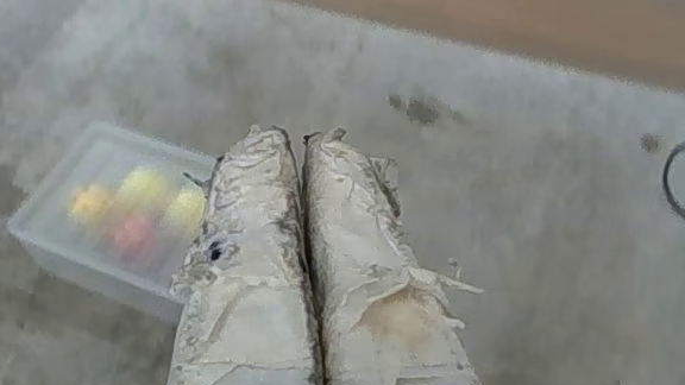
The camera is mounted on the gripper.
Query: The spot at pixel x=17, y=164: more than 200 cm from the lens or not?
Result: no
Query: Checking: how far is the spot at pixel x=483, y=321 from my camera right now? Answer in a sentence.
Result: Relative to the camera, the spot at pixel x=483, y=321 sits at a depth of 81.6 cm.
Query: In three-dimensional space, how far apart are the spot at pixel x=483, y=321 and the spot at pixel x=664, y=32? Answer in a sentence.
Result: distance from the spot at pixel x=483, y=321 to the spot at pixel x=664, y=32 is roughly 56.4 cm
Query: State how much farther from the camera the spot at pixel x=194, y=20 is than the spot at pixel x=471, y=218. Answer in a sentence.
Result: The distance from the camera to the spot at pixel x=194, y=20 exceeds that to the spot at pixel x=471, y=218 by 21.5 cm.
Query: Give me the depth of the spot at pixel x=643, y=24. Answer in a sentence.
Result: Measured from the camera, the spot at pixel x=643, y=24 is 114.6 cm away.
